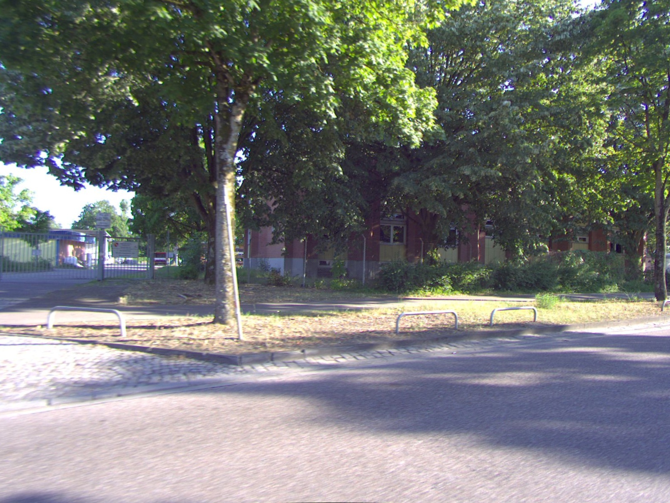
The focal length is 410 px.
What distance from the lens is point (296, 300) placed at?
12.7 metres

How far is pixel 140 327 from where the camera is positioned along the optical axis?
24.3ft

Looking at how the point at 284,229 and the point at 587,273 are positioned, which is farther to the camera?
the point at 587,273

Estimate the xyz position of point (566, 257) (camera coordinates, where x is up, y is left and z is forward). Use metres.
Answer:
(-0.30, -11.93, 21.20)

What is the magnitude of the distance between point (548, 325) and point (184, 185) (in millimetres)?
11360

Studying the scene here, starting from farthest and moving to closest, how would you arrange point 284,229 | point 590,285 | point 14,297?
point 590,285 → point 284,229 → point 14,297

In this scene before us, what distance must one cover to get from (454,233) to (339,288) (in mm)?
13544

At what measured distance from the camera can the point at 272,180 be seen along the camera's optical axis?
17862mm

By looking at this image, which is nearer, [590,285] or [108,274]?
[108,274]

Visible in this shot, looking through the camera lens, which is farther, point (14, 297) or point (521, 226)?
point (521, 226)

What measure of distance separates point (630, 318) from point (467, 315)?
5.06 meters

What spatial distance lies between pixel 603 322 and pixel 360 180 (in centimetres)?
1247

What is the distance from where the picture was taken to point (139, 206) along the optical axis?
3886cm

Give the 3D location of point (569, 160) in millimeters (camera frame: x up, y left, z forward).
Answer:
(3261, -8735, 15376)

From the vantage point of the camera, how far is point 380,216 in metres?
31.2

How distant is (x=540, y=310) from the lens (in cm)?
1078

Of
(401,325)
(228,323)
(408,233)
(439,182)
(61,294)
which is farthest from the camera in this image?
(408,233)

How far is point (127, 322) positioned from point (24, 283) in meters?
11.5

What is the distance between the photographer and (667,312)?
12.2 m

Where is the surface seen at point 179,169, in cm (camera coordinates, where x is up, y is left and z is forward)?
(311, 617, 1642)

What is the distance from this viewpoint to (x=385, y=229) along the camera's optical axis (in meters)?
35.6

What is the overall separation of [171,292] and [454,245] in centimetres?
2549

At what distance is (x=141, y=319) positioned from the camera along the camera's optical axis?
27.6 ft
